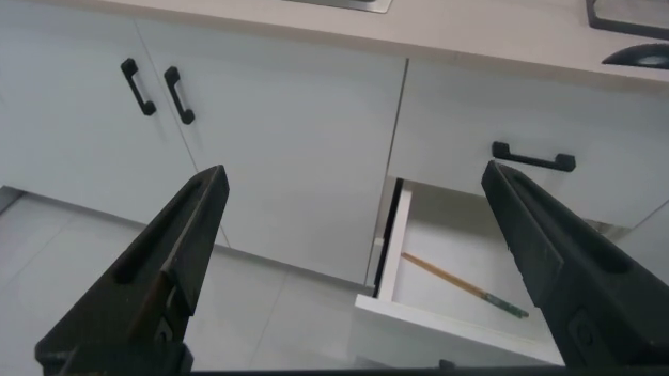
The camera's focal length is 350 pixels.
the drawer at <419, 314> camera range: 43cm.
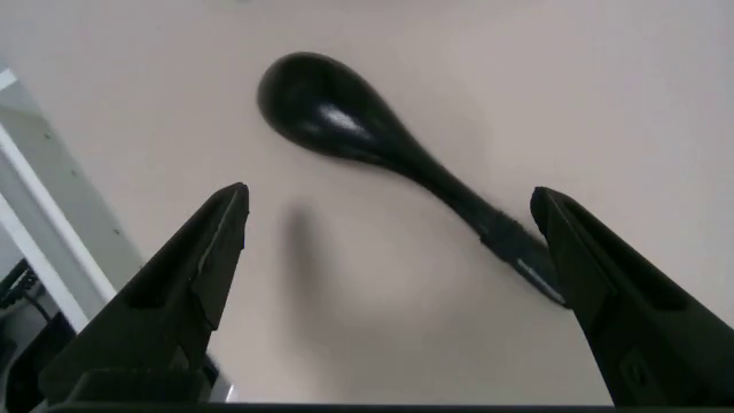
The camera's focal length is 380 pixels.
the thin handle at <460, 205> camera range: 16cm.
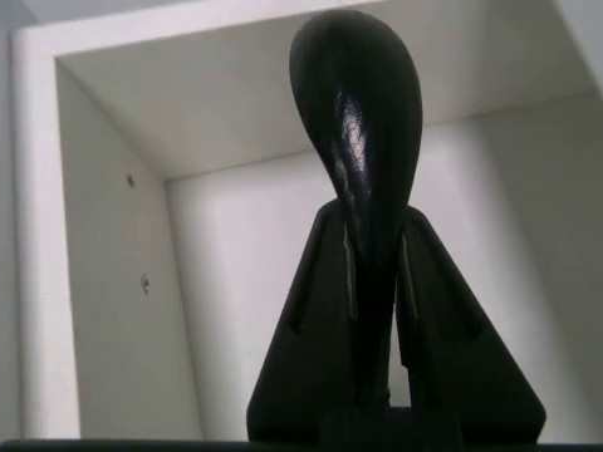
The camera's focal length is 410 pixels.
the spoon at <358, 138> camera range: 11cm.
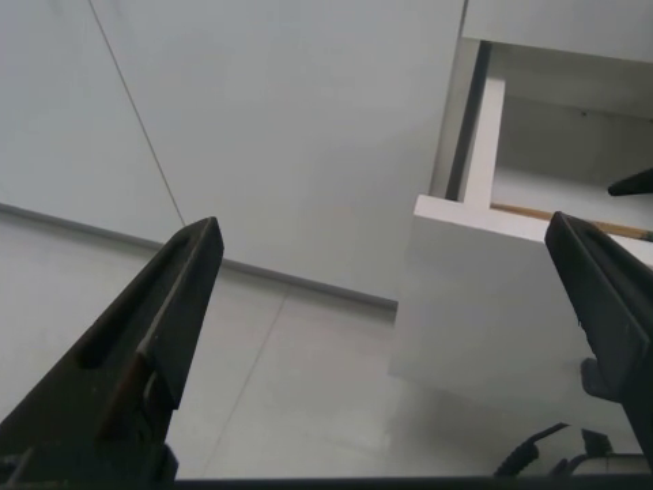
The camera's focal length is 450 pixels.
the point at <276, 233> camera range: 63cm.
